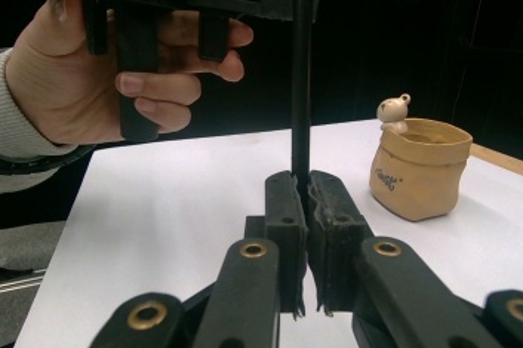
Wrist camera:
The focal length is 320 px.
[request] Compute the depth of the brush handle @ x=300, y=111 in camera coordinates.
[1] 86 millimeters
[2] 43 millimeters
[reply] 1
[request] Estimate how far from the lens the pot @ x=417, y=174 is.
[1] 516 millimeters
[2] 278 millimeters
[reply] 2
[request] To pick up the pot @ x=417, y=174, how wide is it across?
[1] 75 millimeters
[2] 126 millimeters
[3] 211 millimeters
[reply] 1
